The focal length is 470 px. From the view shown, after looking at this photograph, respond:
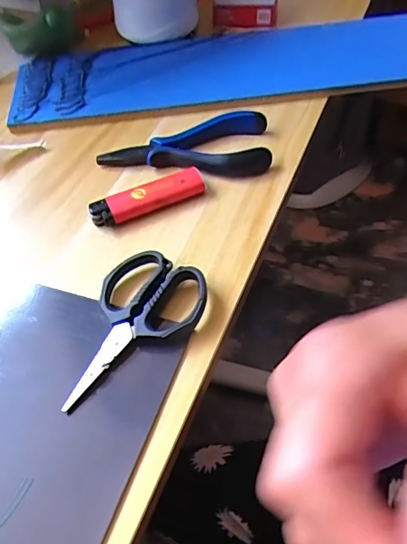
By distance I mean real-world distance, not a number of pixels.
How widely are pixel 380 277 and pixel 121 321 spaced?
1.17 metres

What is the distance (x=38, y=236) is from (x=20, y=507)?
0.17 m

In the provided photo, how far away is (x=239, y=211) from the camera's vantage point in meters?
0.32

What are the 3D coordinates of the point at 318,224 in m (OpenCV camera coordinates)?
(0.354, -0.146, 1.460)

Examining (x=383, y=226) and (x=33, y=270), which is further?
(x=383, y=226)

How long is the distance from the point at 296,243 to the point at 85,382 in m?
1.23

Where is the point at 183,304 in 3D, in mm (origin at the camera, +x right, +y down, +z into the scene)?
(-12, 19, 276)

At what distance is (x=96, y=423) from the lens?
235 mm

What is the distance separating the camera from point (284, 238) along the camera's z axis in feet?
4.66

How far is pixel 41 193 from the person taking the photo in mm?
342

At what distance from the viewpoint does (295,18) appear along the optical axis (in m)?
0.64

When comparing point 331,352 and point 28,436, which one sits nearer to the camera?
point 331,352

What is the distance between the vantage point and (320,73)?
54.8cm

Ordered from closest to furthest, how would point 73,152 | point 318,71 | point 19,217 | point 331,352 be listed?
point 331,352 < point 19,217 < point 73,152 < point 318,71

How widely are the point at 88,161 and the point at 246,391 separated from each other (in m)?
0.85

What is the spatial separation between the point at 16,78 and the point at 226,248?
26.6 cm

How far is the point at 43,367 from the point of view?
252 mm

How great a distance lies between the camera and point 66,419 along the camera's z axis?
0.766 ft

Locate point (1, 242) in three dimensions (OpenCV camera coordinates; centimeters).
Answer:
(-13.2, -1.9, 31.2)

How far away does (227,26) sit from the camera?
0.47m

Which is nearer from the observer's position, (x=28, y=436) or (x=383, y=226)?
(x=28, y=436)

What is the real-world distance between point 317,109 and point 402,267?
1055mm

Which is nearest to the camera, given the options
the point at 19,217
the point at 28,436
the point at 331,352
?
the point at 331,352
